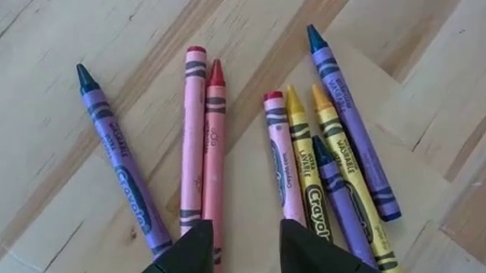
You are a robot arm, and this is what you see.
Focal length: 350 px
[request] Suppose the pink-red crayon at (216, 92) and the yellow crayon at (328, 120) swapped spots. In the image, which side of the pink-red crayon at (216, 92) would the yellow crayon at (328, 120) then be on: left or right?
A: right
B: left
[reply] B: left
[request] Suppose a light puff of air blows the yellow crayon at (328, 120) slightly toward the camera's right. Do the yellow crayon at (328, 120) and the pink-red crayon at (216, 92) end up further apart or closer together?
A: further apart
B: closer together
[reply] A: further apart
